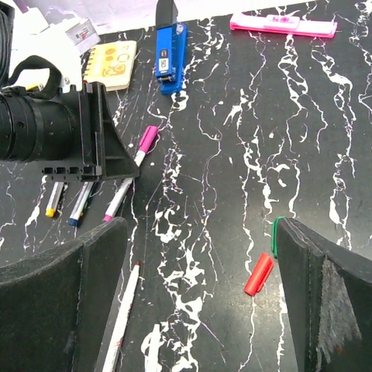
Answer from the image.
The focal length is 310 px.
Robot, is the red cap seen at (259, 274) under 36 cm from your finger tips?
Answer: Yes
